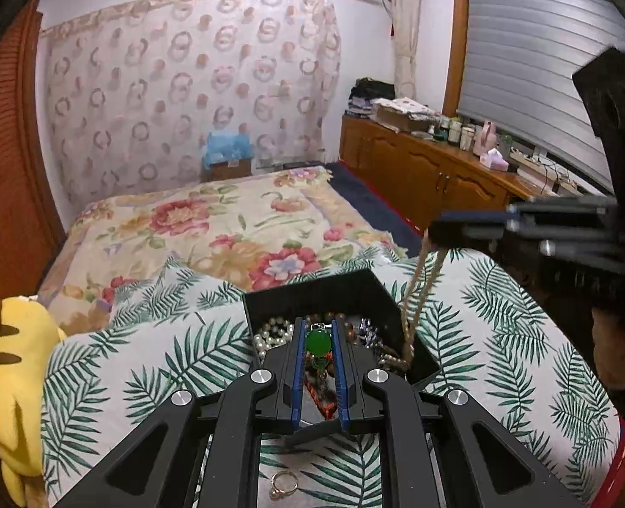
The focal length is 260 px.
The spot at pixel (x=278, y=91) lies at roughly 1684 mm from the camera.
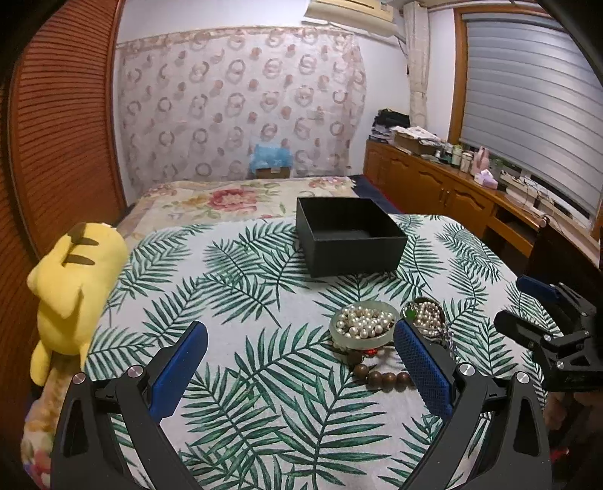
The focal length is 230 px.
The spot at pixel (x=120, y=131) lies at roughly 1396 mm from the camera.
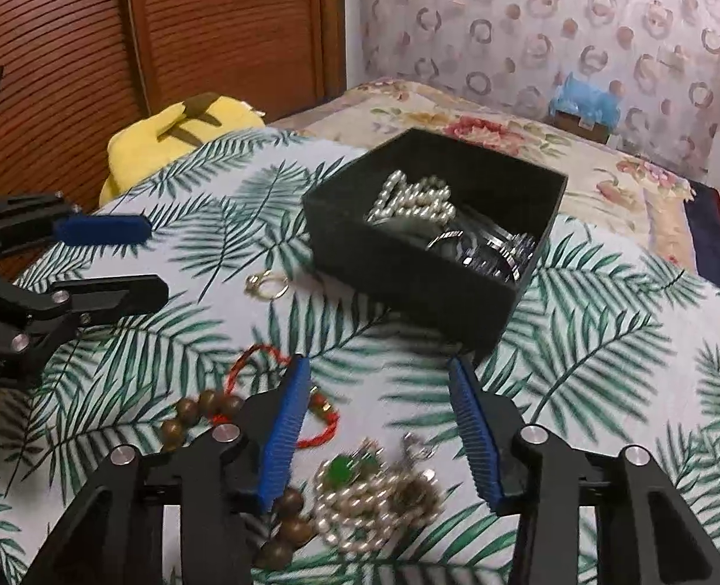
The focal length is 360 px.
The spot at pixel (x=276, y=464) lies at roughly 81 mm from the camera.
